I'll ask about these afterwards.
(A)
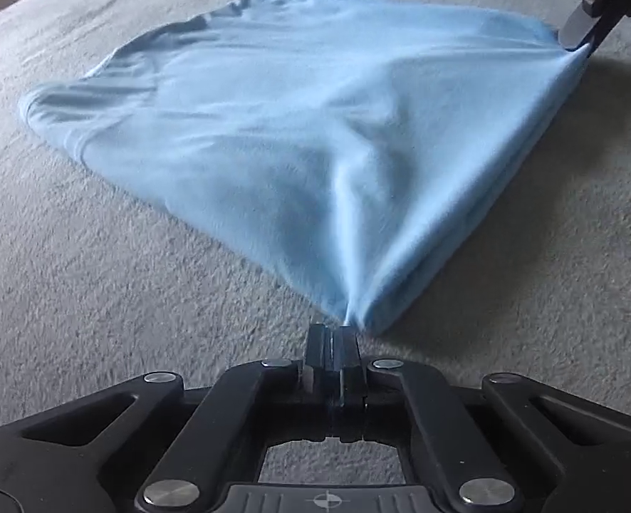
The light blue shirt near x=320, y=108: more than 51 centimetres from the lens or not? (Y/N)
N
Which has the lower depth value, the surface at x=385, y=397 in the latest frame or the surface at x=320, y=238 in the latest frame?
The surface at x=385, y=397 in the latest frame
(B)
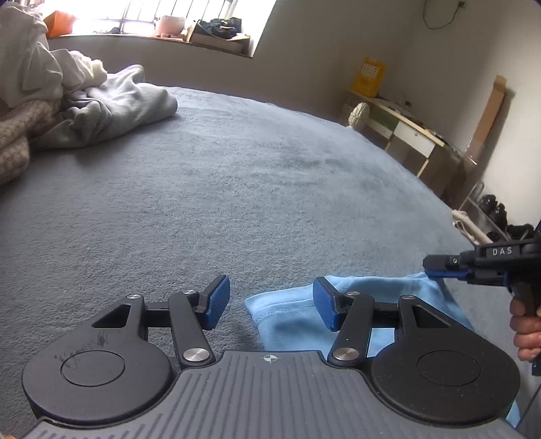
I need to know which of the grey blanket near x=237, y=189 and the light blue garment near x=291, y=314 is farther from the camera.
The grey blanket
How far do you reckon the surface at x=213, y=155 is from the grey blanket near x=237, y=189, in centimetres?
Approximately 8.9 centimetres
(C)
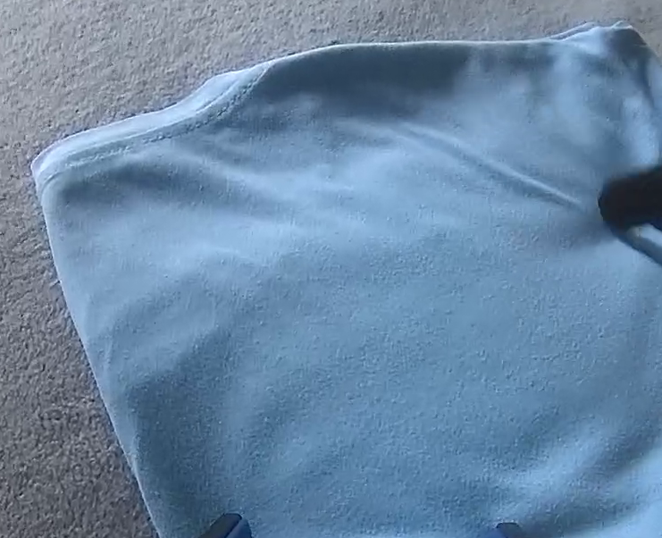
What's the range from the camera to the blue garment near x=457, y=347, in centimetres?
Approximately 18.1 centimetres
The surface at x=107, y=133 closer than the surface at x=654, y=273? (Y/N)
N
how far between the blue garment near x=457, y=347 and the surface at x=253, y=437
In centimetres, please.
Approximately 6.1 centimetres
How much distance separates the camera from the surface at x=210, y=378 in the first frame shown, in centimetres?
Approximately 17.5 centimetres
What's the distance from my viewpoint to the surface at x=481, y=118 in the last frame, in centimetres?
Approximately 23.7 centimetres
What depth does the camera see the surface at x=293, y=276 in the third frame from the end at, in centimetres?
Approximately 19.3 centimetres
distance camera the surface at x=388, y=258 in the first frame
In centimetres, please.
Approximately 18.9 centimetres
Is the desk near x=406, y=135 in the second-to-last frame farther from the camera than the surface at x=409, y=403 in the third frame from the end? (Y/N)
Y
